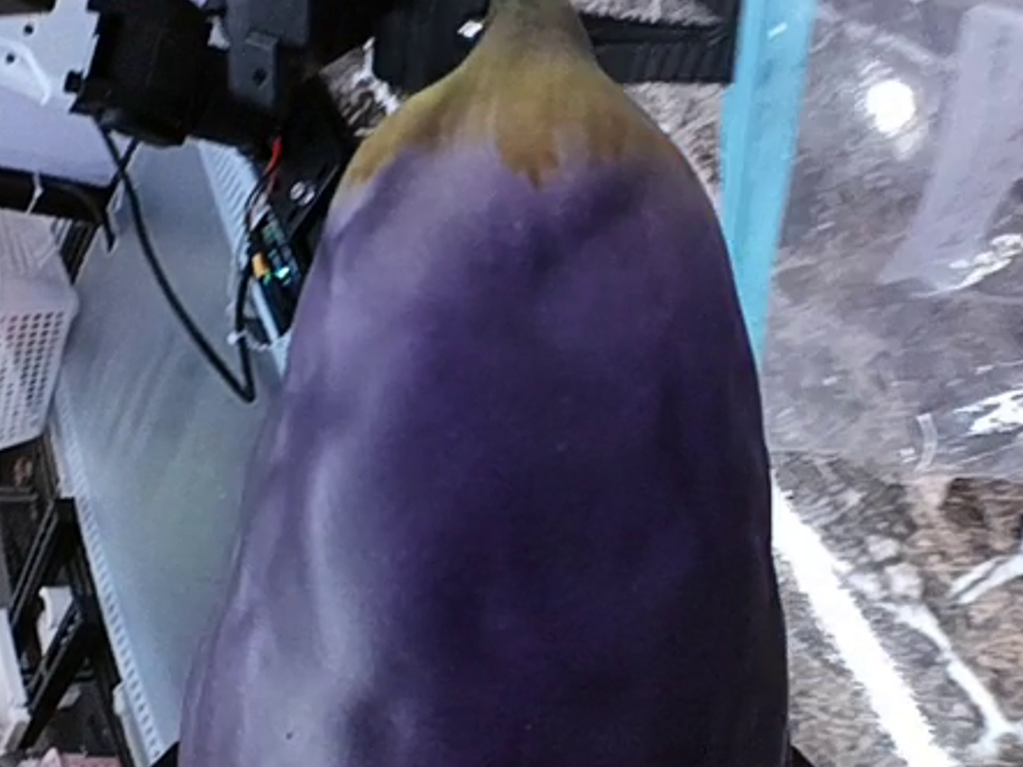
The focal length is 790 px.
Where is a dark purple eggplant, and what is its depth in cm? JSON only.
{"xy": [486, 710], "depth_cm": 5.8}
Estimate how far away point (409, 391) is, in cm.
6.1
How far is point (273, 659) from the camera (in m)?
0.063
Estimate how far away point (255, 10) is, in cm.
13.4
